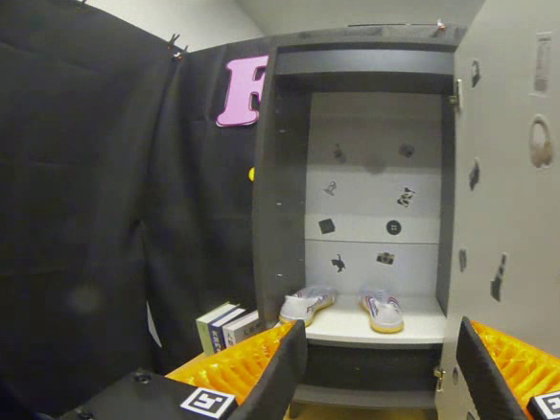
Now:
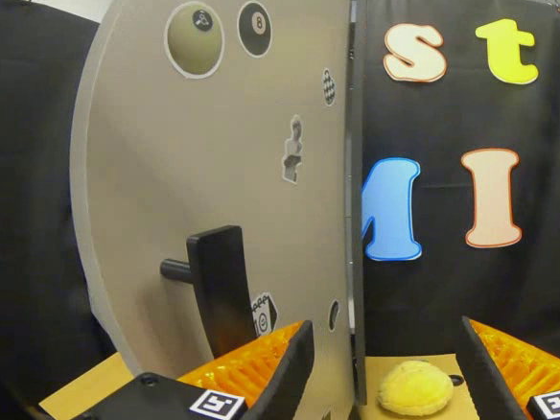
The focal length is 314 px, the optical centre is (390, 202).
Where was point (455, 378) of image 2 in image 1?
hidden
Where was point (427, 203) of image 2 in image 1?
hidden
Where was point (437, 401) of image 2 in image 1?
hidden
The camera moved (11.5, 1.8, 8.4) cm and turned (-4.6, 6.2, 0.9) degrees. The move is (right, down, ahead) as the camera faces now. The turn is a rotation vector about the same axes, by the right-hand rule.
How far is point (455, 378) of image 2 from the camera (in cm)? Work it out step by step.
In image 1: hidden, so can't triangulate
Estimated depth ≈ 64.2 cm
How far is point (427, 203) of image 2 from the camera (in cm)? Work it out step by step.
In image 1: hidden, so can't triangulate
Estimated depth ≈ 81.0 cm
